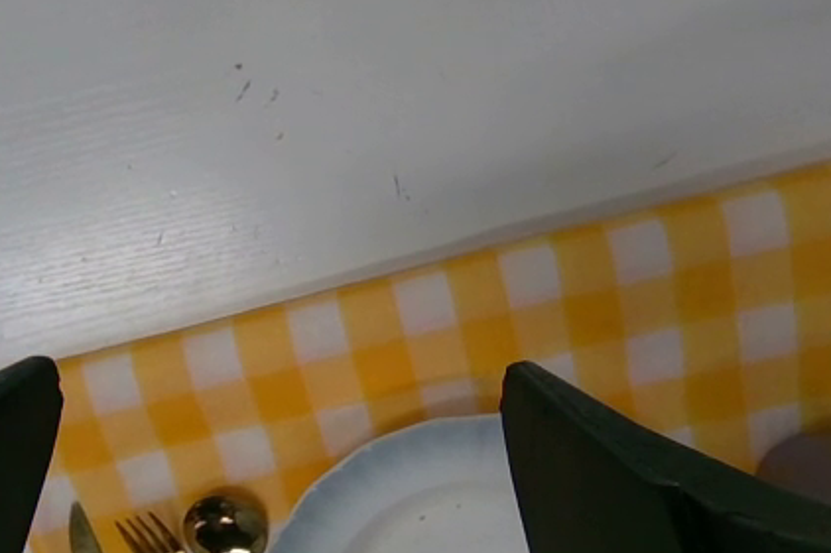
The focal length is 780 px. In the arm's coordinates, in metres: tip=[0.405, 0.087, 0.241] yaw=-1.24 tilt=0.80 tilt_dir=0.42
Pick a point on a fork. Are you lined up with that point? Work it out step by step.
Fork: at (156, 548)
Going straight down, the gripper lands at: (338, 283)
Gap right in the picture ≈ -0.088 m
Gap up in the picture ≈ -0.134 m
Picture right, in the arm's axes = (cos(yaw), sin(yaw)) = (cos(-1.24), sin(-1.24)) = (0.325, -0.946)
Picture up, in the arm's axes = (-sin(yaw), cos(yaw)) = (0.946, 0.325)
Move = gap right × picture right + gap up × picture up = -0.088 × (0.325, -0.946) + (-0.134) × (0.946, 0.325) = (-0.155, 0.040) m
Goal = tip + move = (0.405, 0.087) + (-0.155, 0.040) = (0.250, 0.127) m
Length of the move = √((-0.155)² + 0.040²) = 0.160 m
Lined up (within 0.02 m)? 0.160 ≥ 0.02, so no
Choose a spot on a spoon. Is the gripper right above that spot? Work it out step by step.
Spoon: at (225, 524)
Going straight down, the gripper lands at: (338, 283)
Gap right in the picture ≈ -0.052 m
Gap up in the picture ≈ -0.115 m
Picture right, in the arm's axes = (cos(yaw), sin(yaw)) = (cos(-1.24), sin(-1.24)) = (0.325, -0.946)
Picture up, in the arm's axes = (-sin(yaw), cos(yaw)) = (0.946, 0.325)
Move = gap right × picture right + gap up × picture up = -0.052 × (0.325, -0.946) + (-0.115) × (0.946, 0.325) = (-0.126, 0.012) m
Goal = tip + move = (0.405, 0.087) + (-0.126, 0.012) = (0.279, 0.099) m
Length of the move = √((-0.126)² + 0.012²) = 0.127 m
Lined up (within 0.02 m)? 0.127 ≥ 0.02, so no
